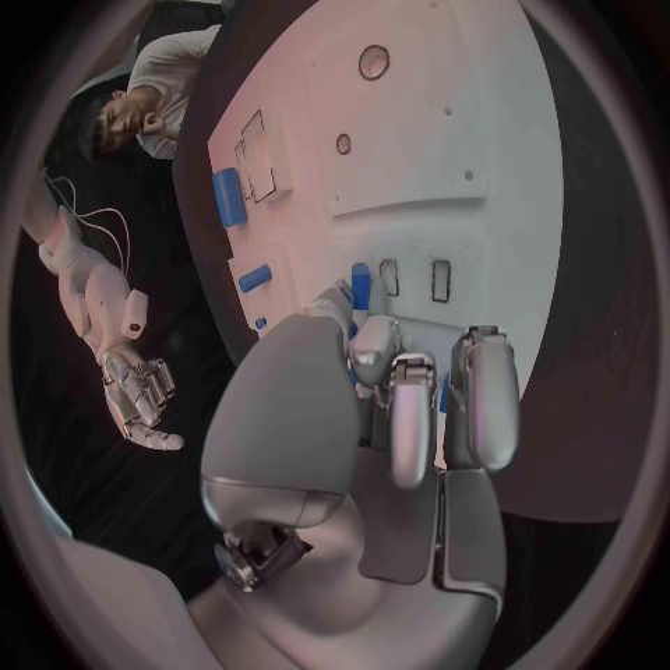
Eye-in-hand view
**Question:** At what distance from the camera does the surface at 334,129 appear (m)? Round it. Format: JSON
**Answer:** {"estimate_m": 0.11}

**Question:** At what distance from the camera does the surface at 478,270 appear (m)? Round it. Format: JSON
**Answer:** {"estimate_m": 0.10}

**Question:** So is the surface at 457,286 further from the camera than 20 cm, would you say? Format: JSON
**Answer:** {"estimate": false}

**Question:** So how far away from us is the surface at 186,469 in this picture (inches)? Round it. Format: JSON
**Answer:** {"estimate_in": 26}

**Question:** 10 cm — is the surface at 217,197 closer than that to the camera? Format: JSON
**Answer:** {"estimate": false}

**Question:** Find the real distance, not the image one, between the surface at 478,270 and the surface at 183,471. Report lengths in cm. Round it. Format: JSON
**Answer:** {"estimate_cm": 114}

